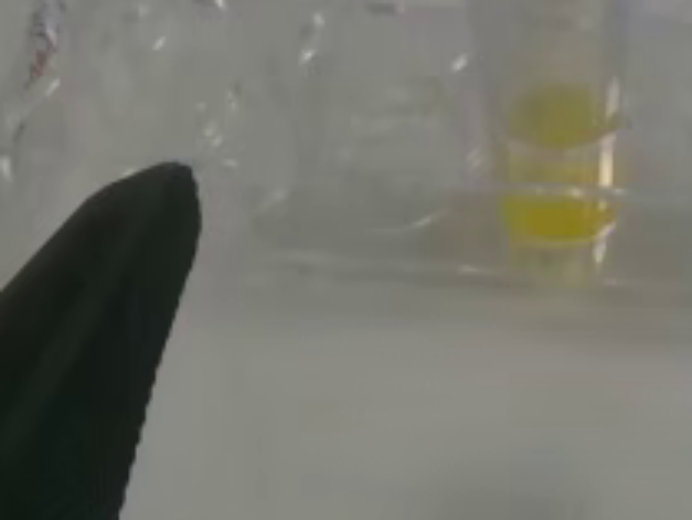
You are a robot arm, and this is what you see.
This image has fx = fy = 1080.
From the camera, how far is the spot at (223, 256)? 10.7 inches
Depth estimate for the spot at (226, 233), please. 10.7 inches
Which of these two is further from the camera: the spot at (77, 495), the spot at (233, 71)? the spot at (233, 71)
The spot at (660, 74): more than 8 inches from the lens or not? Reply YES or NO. YES
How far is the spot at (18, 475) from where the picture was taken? 3.3 inches
